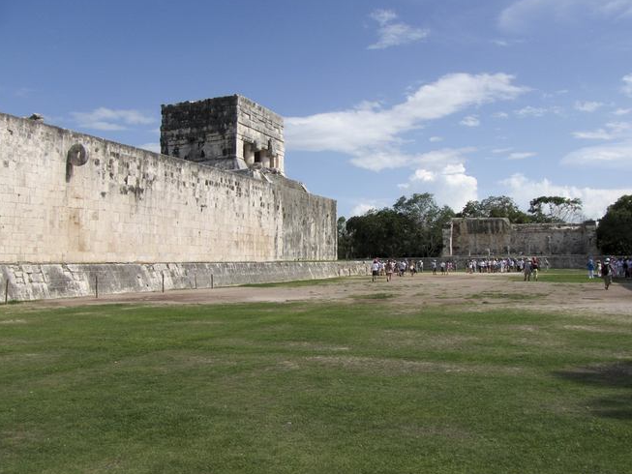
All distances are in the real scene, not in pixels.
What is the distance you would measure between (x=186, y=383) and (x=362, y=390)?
1680 mm

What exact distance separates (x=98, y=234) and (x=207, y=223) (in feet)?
19.1

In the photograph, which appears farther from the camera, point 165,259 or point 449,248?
point 449,248

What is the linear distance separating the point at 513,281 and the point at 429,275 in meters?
11.5

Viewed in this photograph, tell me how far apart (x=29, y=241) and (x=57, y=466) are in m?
12.9

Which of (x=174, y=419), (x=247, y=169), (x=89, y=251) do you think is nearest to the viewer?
(x=174, y=419)

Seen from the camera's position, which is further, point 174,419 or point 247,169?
point 247,169

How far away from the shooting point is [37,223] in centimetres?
1509

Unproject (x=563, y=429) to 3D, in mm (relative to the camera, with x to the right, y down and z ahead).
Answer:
(1712, 1334, 3906)

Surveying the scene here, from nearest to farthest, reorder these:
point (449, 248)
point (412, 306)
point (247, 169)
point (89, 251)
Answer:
1. point (412, 306)
2. point (89, 251)
3. point (247, 169)
4. point (449, 248)

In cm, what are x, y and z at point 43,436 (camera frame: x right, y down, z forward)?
(-189, 138, 394)

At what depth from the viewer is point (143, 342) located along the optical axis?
761 cm

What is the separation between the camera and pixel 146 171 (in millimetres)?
19164

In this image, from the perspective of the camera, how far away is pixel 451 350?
6.94 meters

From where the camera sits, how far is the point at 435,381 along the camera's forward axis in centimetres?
533

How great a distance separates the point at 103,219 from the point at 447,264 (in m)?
29.5

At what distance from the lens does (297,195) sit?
29.7 metres

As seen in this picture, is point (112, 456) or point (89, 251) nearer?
point (112, 456)

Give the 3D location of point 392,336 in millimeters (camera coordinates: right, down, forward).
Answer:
(1101, 1428, 8172)

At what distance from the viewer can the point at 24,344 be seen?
24.1ft

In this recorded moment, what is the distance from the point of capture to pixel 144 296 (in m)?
15.3

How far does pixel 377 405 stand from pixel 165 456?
1.75m

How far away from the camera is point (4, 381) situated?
5434mm
